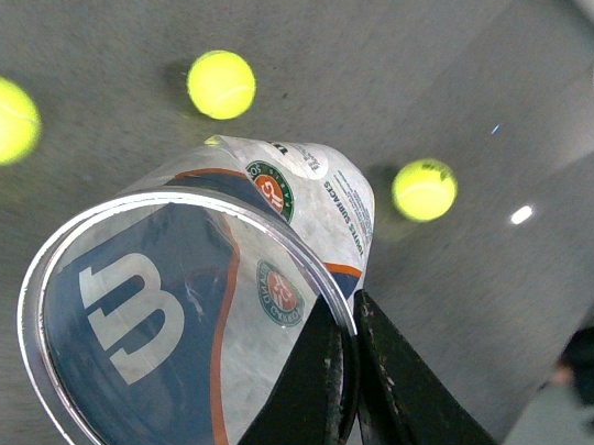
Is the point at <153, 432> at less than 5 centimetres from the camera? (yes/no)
No.
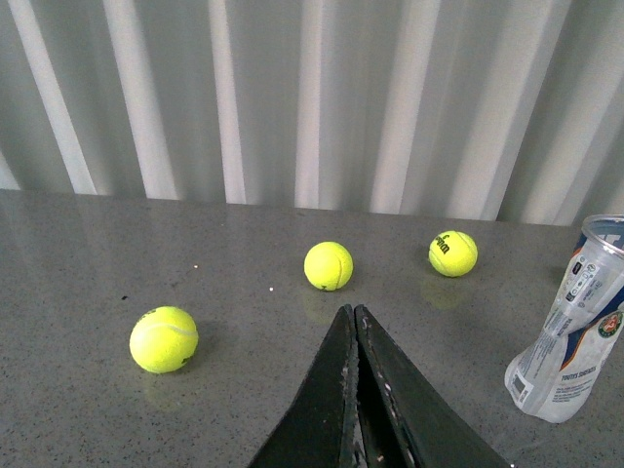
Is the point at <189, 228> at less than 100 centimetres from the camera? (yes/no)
Yes.
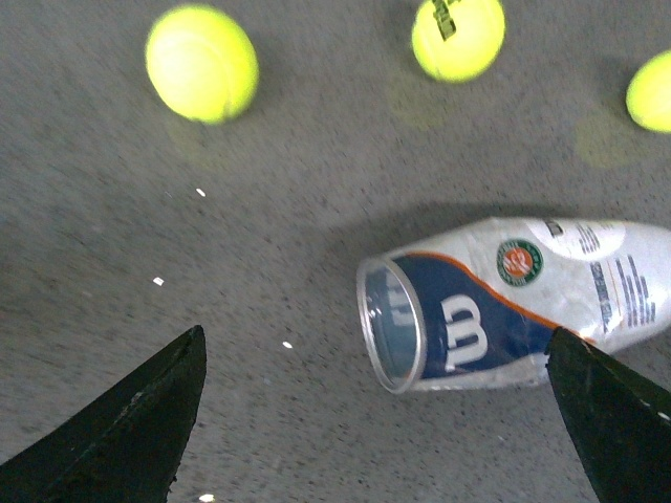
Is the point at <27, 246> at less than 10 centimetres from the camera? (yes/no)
No.
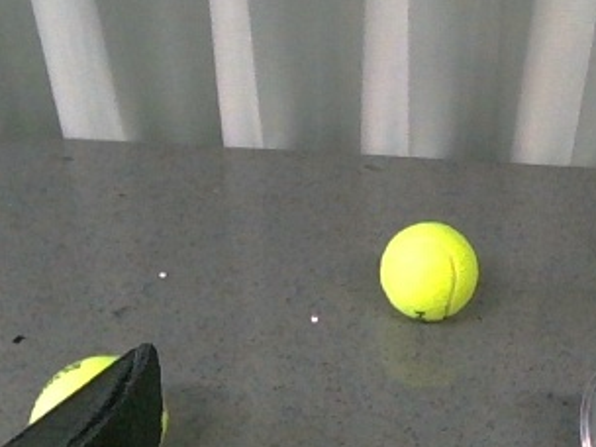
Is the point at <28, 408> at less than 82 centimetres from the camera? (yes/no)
Yes.
